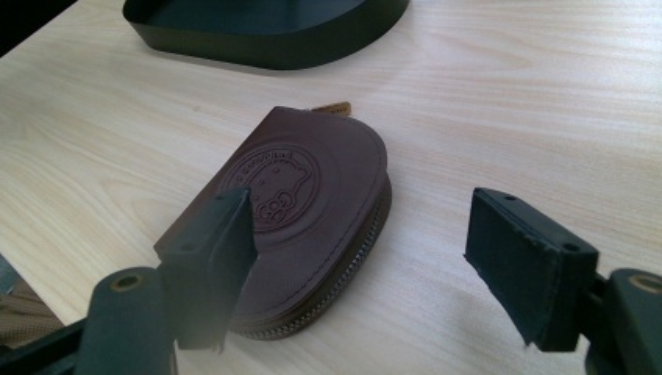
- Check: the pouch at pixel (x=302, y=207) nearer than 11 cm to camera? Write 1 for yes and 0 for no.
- 0
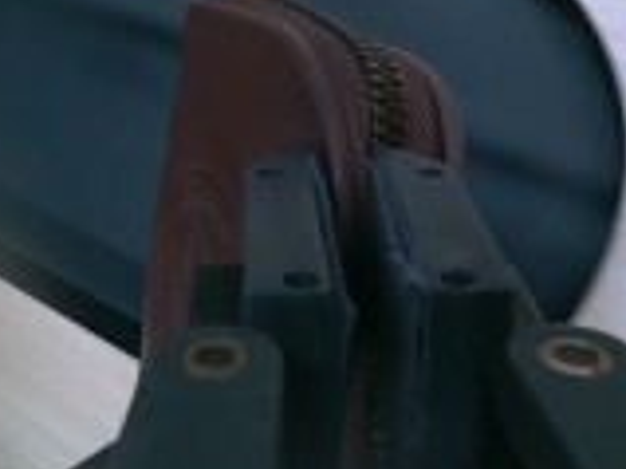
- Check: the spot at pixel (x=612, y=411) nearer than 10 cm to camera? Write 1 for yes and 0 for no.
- 1
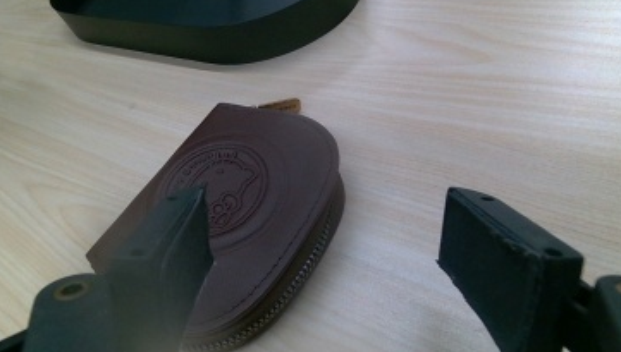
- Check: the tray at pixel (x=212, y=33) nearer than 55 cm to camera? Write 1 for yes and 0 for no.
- 1
